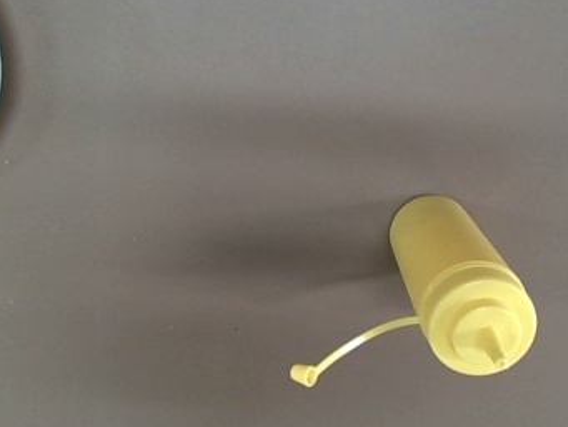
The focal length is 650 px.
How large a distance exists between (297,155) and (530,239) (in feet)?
0.652

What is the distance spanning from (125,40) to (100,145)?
0.081 metres

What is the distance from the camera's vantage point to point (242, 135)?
48.9 centimetres

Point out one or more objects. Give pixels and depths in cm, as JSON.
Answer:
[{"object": "yellow bottle", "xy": [462, 279], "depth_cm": 35.9}]

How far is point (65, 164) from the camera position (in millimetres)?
500

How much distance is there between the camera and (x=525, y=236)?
1.666ft

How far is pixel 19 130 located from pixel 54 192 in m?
0.052

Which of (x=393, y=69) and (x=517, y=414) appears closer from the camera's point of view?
(x=393, y=69)

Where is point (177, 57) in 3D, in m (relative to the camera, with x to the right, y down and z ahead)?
(-0.077, -0.113, 0.473)

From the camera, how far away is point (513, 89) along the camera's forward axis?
0.473 metres

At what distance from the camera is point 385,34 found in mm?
464

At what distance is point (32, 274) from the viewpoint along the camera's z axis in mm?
529

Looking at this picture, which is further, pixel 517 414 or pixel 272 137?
pixel 517 414

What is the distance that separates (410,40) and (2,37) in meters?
0.293

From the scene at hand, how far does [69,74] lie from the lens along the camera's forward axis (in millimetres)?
479

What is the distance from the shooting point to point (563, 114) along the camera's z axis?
0.478 metres

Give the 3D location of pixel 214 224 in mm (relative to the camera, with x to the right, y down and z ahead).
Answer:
(-55, 9, 511)

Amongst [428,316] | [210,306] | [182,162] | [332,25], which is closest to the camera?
[428,316]
